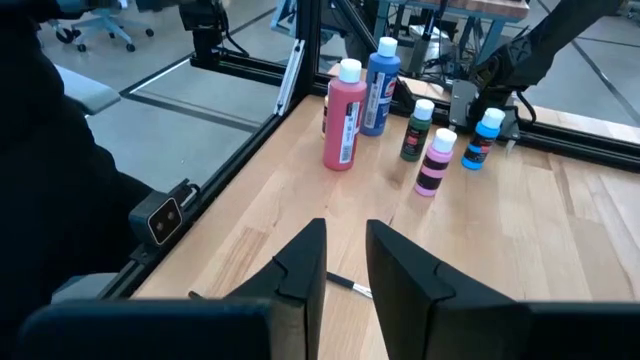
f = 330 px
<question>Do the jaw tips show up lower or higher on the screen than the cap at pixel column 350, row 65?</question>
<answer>Lower.</answer>
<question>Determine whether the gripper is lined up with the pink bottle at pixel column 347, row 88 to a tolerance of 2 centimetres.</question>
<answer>No.</answer>
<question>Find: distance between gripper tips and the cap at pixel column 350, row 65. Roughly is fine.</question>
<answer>Approx. 35 centimetres.</answer>
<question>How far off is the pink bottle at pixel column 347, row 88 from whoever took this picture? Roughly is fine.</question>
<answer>Approx. 42 centimetres.</answer>
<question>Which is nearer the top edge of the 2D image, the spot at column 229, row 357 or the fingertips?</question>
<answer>The fingertips.</answer>
